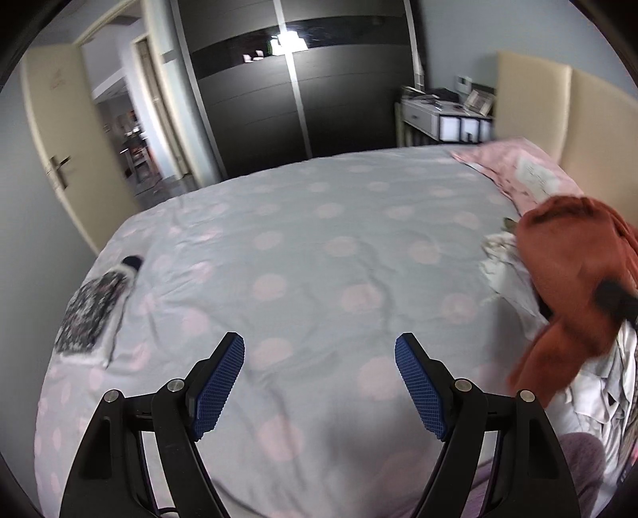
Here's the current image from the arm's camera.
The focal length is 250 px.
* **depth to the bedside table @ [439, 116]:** 91 cm
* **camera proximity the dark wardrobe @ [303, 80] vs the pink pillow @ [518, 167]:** the pink pillow
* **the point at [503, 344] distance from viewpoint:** 31 cm
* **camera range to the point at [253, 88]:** 133 cm
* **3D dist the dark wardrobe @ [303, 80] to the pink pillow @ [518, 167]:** 146 cm
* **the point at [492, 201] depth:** 57 cm
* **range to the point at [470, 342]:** 33 cm
